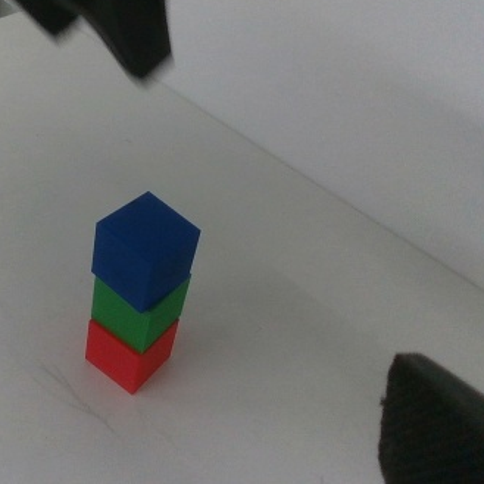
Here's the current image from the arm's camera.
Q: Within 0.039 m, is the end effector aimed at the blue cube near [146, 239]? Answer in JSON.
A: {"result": false}
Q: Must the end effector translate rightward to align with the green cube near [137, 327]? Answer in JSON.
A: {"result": false}
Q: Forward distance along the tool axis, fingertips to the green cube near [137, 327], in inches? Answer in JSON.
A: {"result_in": 12.4}
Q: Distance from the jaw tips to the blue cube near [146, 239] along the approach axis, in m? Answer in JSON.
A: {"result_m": 0.291}
